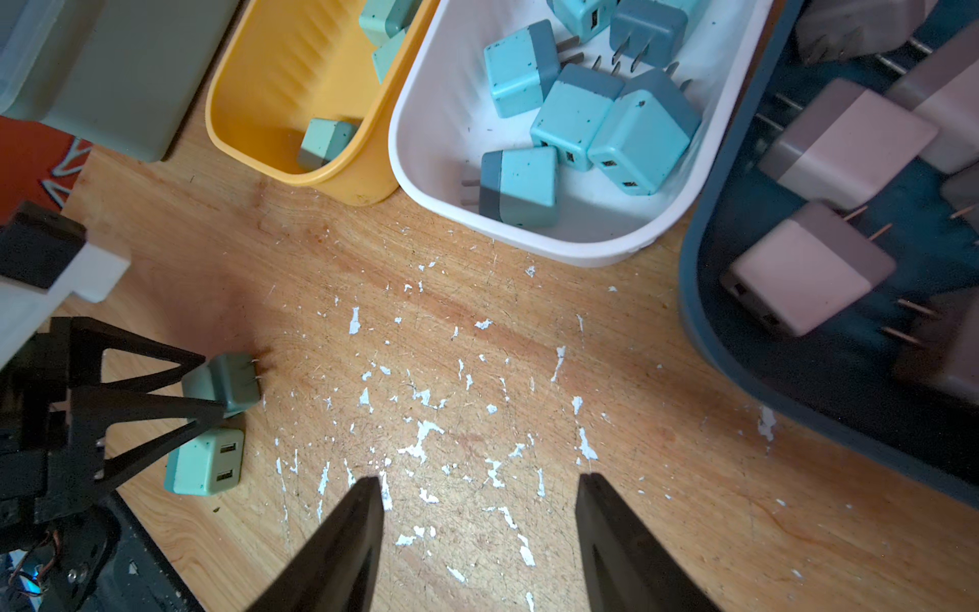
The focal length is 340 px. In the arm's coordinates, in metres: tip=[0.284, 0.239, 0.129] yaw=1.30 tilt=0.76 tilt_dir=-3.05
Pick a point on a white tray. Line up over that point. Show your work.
White tray: pixel (446, 126)
Where the gripper would land: (543, 438)
Offset right in the image ≈ -0.055 m
Offset up in the image ≈ 0.190 m
Image right, in the arm's axes = (cos(yaw), sin(yaw)) = (cos(1.30), sin(1.30)) = (0.267, 0.964)
Image up, in the arm's axes = (-sin(yaw), cos(yaw)) = (-0.964, 0.267)
Move = offset right × image right + offset up × image up = -0.055 × (0.267, 0.964) + 0.190 × (-0.964, 0.267) = (-0.198, -0.002) m
Target = tip + move = (0.284, 0.239) + (-0.198, -0.002) = (0.086, 0.237) m
Length of the move = √((-0.198)² + (-0.002)²) = 0.198 m
Already lined up (within 0.02 m)? 0.198 ≥ 0.02, so no
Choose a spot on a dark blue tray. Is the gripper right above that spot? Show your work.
Dark blue tray: pixel (821, 377)
Where the gripper would land: (543, 438)
Offset right in the image ≈ 0.134 m
Offset up in the image ≈ 0.032 m
Image right, in the arm's axes = (cos(yaw), sin(yaw)) = (cos(1.30), sin(1.30)) = (0.267, 0.964)
Image up, in the arm's axes = (-sin(yaw), cos(yaw)) = (-0.964, 0.267)
Move = offset right × image right + offset up × image up = 0.134 × (0.267, 0.964) + 0.032 × (-0.964, 0.267) = (0.005, 0.138) m
Target = tip + move = (0.284, 0.239) + (0.005, 0.138) = (0.289, 0.377) m
Length of the move = √(0.005² + 0.138²) = 0.138 m
Lined up (within 0.02 m)? 0.138 ≥ 0.02, so no
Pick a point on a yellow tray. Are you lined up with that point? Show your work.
Yellow tray: pixel (293, 73)
Where the gripper would land: (543, 438)
Offset right in the image ≈ -0.205 m
Offset up in the image ≈ 0.278 m
Image right, in the arm's axes = (cos(yaw), sin(yaw)) = (cos(1.30), sin(1.30)) = (0.267, 0.964)
Image up, in the arm's axes = (-sin(yaw), cos(yaw)) = (-0.964, 0.267)
Move = offset right × image right + offset up × image up = -0.205 × (0.267, 0.964) + 0.278 × (-0.964, 0.267) = (-0.323, -0.123) m
Target = tip + move = (0.284, 0.239) + (-0.323, -0.123) = (-0.039, 0.116) m
Length of the move = √((-0.323)² + (-0.123)²) = 0.346 m
Lined up (within 0.02 m)? 0.346 ≥ 0.02, so no
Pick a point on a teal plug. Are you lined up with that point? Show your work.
Teal plug: pixel (586, 90)
Where the gripper would land: (543, 438)
Offset right in the image ≈ 0.038 m
Offset up in the image ≈ 0.184 m
Image right, in the arm's axes = (cos(yaw), sin(yaw)) = (cos(1.30), sin(1.30)) = (0.267, 0.964)
Image up, in the arm's axes = (-sin(yaw), cos(yaw)) = (-0.964, 0.267)
Move = offset right × image right + offset up × image up = 0.038 × (0.267, 0.964) + 0.184 × (-0.964, 0.267) = (-0.167, 0.086) m
Target = tip + move = (0.284, 0.239) + (-0.167, 0.086) = (0.117, 0.325) m
Length of the move = √((-0.167)² + 0.086²) = 0.188 m
Lined up (within 0.02 m)? 0.188 ≥ 0.02, so no
